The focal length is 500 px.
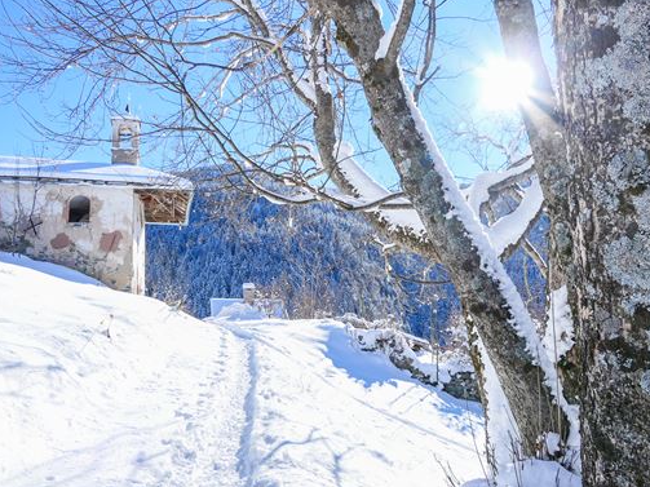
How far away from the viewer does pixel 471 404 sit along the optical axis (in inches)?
359

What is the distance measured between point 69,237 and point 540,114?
47.0ft

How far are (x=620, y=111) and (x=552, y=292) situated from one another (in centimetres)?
136

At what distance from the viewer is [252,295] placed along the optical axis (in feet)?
77.2

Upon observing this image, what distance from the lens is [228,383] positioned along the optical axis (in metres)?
6.06

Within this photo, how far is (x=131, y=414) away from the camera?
4505 millimetres

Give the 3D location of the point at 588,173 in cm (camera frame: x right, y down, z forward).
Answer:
(52, -14, 101)

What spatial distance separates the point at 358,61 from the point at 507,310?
1152 millimetres

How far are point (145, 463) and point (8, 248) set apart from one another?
12362 millimetres

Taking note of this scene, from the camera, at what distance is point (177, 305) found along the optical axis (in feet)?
39.1

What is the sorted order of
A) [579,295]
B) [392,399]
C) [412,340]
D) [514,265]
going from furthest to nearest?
[412,340]
[514,265]
[392,399]
[579,295]

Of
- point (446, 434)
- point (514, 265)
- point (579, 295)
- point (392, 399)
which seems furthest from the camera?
point (514, 265)

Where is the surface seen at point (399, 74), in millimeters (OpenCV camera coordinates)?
(304, -687, 2056)

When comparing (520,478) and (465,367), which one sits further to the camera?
(465,367)

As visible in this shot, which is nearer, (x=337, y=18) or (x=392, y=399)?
(x=337, y=18)

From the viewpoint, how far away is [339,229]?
6.28 metres

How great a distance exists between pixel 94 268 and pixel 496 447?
13661mm

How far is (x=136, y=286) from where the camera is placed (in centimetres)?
1488

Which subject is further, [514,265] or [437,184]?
[514,265]

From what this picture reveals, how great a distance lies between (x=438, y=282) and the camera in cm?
293

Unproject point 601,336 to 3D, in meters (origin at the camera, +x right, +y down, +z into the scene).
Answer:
(0.53, 0.18, 0.97)

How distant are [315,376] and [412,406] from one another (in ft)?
4.98

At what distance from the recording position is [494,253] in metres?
2.04
